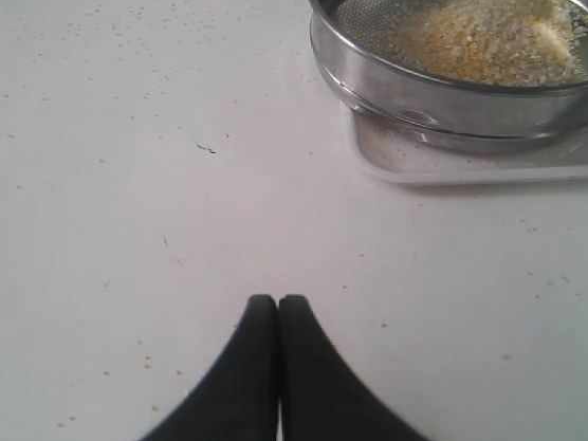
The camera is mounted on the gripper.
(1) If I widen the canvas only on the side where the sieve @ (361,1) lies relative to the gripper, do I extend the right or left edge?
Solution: Right.
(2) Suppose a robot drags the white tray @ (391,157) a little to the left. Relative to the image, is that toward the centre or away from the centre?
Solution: Toward the centre.
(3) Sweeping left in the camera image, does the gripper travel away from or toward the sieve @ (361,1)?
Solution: Away from.
